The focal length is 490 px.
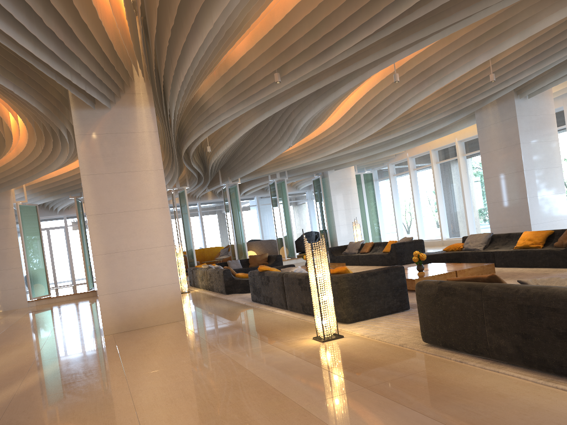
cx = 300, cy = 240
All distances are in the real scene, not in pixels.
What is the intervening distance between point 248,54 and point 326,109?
11.8 feet

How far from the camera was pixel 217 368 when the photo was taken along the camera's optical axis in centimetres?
463

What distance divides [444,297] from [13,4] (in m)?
4.84

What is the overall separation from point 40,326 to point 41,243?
7.83 meters

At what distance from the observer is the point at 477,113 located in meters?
12.2

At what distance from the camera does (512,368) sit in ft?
11.2

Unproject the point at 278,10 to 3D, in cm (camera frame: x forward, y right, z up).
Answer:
(636, -29, 299)

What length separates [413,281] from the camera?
7.48m

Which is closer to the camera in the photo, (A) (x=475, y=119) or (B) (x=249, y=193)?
(A) (x=475, y=119)

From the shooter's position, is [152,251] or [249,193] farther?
[249,193]

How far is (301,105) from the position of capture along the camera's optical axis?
396 inches

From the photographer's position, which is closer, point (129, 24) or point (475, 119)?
point (129, 24)

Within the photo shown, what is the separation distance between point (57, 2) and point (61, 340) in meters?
4.98

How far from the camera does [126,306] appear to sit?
774cm

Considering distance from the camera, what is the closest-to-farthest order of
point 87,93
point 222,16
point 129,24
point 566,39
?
point 222,16 < point 129,24 < point 87,93 < point 566,39

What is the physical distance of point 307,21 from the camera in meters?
6.39

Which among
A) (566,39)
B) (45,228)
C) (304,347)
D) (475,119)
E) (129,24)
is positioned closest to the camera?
(304,347)

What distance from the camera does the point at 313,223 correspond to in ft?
91.5

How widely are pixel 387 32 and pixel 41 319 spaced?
387 inches

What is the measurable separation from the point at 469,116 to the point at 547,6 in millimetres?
7027

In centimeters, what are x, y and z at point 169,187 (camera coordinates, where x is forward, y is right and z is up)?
(1883, -504, 203)

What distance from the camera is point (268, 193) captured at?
87.0 ft

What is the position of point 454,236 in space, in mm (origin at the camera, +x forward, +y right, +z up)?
(17519, 5488, 172)
